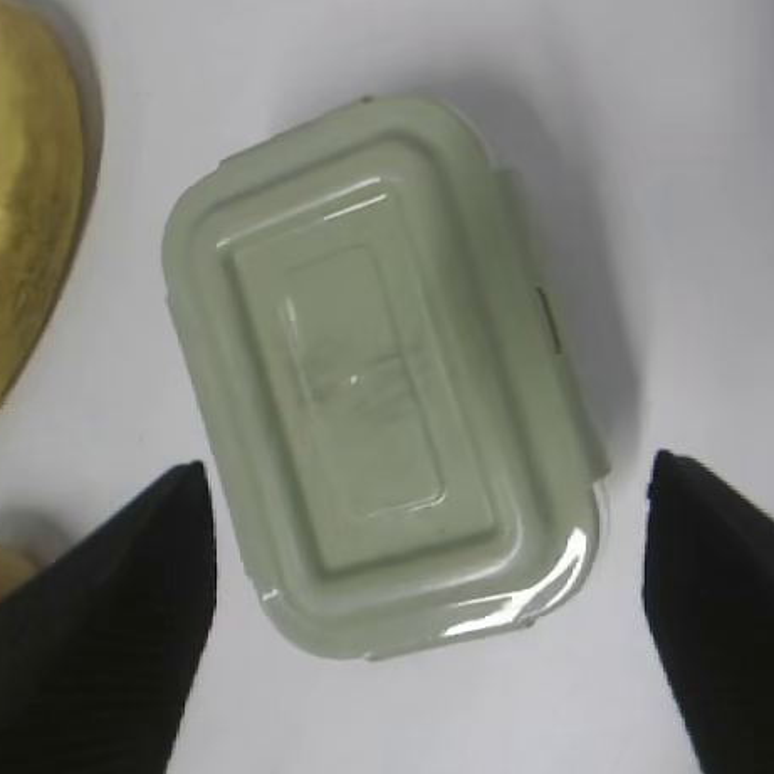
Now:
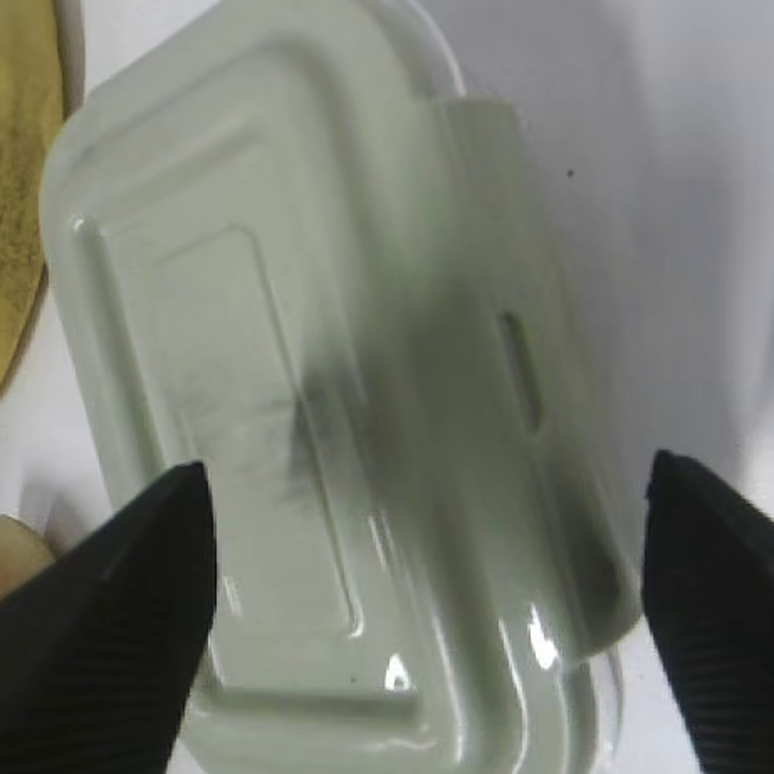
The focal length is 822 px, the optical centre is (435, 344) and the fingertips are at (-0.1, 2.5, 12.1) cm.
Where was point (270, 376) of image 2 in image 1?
[380, 340]
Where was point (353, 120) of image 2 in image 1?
[451, 179]
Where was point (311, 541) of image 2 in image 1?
[409, 444]
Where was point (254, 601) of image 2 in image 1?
[360, 498]
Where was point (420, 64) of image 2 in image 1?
[482, 148]
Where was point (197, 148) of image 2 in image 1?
[337, 194]
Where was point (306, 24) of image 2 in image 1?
[413, 124]
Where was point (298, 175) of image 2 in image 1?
[414, 211]
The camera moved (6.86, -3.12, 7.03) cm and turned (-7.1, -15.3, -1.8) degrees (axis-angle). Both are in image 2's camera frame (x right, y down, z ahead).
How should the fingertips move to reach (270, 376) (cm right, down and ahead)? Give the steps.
Same point in image 1: (380, 340)
Lens distortion: small
Without the rotation = (380, 340) rotated by (7.1, 15.3, 1.8) degrees = (604, 238)
Parallax in x = 604 - 270 = 334 px
Pixels from centre = 604 - 435 = 169 px
Depth = (focal length * move right - pixels from centre * move ahead) / parallax = (822 * 6.86 - 169 * 7.03) / 334 = (5638.92 - 1188.07) / 334 = 4450.85 / 334 = 13.3 cm
Right of the camera = (x - centre x) * depth / focal length = (270 - 435) * 13.3 / 822 = -2.7 cm
Down from the camera = (y - centre y) * depth / focal length = (376 - 344) * 13.3 / 822 = 0.5 cm
From the fingertips = (right, down, depth) - fingertips = (-2.7, 0.5, 13.3) - (-0.1, 2.5, 12.1) = (-2.6, -2.0, 1.2) cm
Between the fingers? no
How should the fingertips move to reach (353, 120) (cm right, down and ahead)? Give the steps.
Same point in image 1: (451, 179)
Lens distortion: small
Without the rotation = (451, 179) rotated by (7.1, 15.3, 1.8) degrees = (689, 64)
Parallax in x = 689 - 353 = 336 px
Pixels from centre = 689 - 435 = 254 px
Depth = (focal length * move right - pixels from centre * move ahead) / parallax = (822 * 6.86 - 254 * 7.03) / 336 = (5638.92 - 1785.62) / 336 = 3853.3 / 336 = 11.5 cm
Right of the camera = (x - centre x) * depth / focal length = (353 - 435) * 11.5 / 822 = -1.1 cm
Down from the camera = (y - centre y) * depth / focal length = (120 - 344) * 11.5 / 822 = -3.1 cm
From the fingertips = (right, down, depth) - fingertips = (-1.1, -3.1, 11.5) - (-0.1, 2.5, 12.1) = (-1.0, -5.6, -0.6) cm
Between the fingers? no
